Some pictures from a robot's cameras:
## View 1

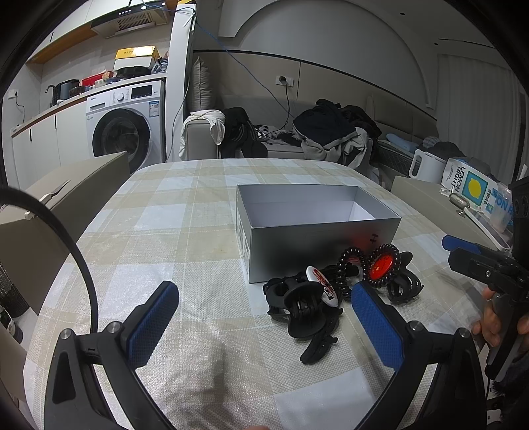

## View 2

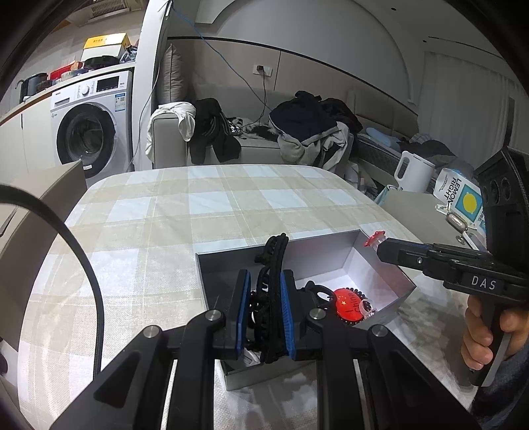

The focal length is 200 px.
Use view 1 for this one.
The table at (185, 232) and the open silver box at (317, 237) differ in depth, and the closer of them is the open silver box.
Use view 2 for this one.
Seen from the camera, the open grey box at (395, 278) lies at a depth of 17 cm.
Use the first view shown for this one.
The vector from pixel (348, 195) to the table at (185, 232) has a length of 24 cm.
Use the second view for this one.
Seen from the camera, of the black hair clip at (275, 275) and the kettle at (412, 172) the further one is the kettle.
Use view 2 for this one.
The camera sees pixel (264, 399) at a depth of 12 cm.
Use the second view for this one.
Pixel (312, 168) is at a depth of 60 cm.
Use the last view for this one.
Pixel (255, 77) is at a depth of 145 cm.
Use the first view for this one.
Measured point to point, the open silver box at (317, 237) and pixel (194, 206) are 22 cm apart.
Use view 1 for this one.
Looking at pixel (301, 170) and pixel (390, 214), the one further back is pixel (301, 170).
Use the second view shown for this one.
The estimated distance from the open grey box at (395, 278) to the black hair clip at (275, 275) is 14 cm.
